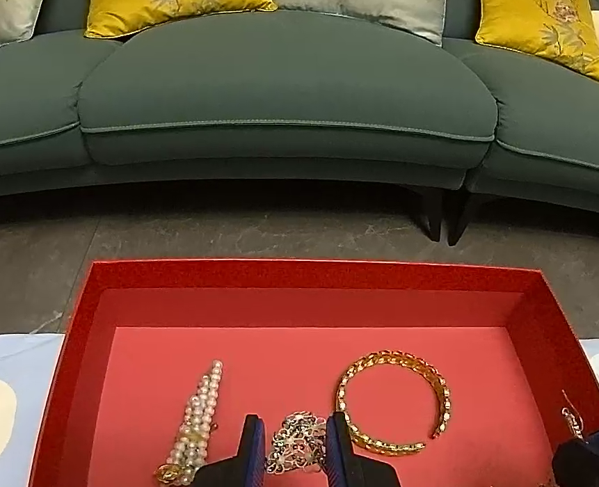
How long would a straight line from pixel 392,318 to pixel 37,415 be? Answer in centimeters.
Best guess: 19.4 cm.
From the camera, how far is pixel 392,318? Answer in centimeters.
It's about 22.8 cm away.
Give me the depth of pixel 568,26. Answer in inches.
It's about 34.4 in away.
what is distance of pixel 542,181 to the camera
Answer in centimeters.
73.0 cm, roughly.
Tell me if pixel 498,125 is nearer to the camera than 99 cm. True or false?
True
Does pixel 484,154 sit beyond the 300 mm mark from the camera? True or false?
True
